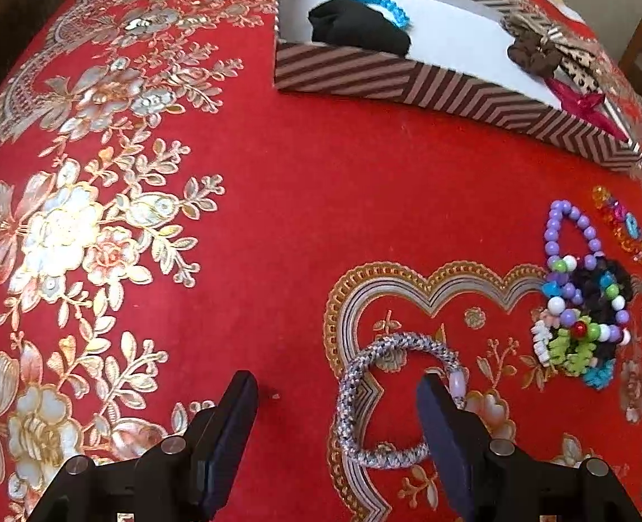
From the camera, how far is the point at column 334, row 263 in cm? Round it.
15 centimetres

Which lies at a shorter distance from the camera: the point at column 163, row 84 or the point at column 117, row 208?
The point at column 117, row 208

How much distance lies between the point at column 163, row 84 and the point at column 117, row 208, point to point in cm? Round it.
10 centimetres

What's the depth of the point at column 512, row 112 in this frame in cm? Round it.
19 centimetres

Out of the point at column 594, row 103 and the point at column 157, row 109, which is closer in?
The point at column 157, row 109

